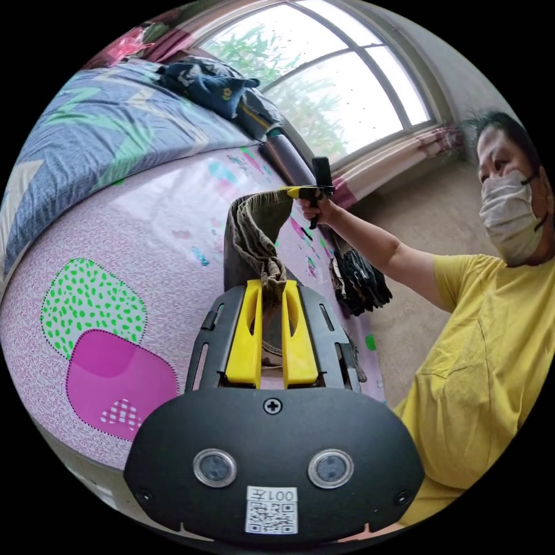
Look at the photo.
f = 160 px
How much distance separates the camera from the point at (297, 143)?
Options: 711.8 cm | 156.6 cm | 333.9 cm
156.6 cm
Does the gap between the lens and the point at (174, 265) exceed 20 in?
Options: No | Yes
No
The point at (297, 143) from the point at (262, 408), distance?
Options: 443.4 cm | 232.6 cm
232.6 cm
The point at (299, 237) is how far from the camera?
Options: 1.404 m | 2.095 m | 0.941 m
0.941 m
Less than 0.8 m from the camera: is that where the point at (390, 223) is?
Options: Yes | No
No
